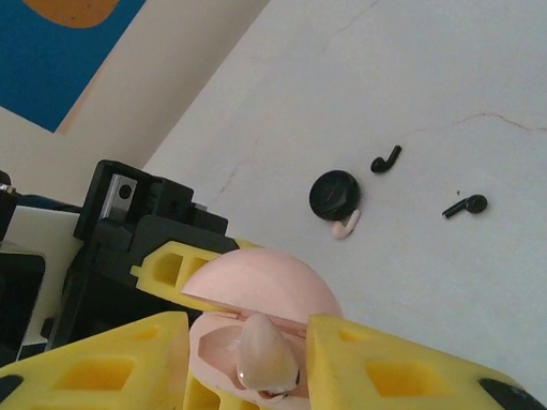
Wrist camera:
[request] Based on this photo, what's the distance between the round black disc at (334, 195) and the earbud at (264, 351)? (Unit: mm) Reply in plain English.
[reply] The straight-line distance between the round black disc at (334, 195) and the earbud at (264, 351) is 306 mm.
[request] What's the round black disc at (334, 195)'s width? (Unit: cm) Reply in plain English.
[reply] The physical width of the round black disc at (334, 195) comes out to 4.7 cm.
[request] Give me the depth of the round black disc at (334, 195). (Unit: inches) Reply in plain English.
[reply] The estimated depth of the round black disc at (334, 195) from the camera is 15.0 in.
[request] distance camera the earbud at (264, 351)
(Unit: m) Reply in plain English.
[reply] In this image, the depth of the earbud at (264, 351) is roughly 0.086 m.
